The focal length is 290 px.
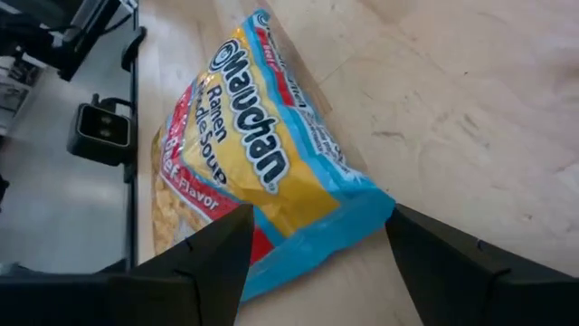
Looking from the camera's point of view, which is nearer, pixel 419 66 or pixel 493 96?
pixel 493 96

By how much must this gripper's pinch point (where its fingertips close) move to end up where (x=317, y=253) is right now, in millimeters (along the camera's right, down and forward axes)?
(0, 15, 2)

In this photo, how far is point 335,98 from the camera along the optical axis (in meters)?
0.146

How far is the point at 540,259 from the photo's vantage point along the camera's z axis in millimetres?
79

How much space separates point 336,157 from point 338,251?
0.040m

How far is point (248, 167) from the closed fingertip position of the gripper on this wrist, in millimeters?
32

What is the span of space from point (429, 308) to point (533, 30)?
98 millimetres

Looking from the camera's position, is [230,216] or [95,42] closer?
[230,216]

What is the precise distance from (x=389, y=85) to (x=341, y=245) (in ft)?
0.236

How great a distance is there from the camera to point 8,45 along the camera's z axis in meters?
0.554

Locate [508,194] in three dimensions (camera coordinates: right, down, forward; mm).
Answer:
(66, 9, 88)

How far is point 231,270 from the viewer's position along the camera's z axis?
0.261ft

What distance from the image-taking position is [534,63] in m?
0.095

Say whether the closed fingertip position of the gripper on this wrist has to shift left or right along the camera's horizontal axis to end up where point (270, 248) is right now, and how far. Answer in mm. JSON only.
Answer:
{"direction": "left", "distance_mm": 19}

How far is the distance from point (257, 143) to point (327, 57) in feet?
0.251

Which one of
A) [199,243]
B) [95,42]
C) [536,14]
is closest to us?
[199,243]

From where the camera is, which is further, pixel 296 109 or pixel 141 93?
pixel 141 93

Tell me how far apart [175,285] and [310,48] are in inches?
5.99

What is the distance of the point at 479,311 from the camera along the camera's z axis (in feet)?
0.199

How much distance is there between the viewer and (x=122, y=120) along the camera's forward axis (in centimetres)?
29.0

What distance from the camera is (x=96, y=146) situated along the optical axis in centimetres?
25.7

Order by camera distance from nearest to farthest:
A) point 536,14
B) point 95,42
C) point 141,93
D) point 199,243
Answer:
1. point 199,243
2. point 536,14
3. point 141,93
4. point 95,42

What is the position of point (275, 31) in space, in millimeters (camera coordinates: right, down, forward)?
(-11, -91, 200)

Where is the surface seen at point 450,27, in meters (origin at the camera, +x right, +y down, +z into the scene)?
(0.065, -0.056, 0.119)

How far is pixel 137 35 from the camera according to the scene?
1.313 ft

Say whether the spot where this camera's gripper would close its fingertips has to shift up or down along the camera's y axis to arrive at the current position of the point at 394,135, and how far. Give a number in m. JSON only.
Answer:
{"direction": "up", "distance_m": 0.030}
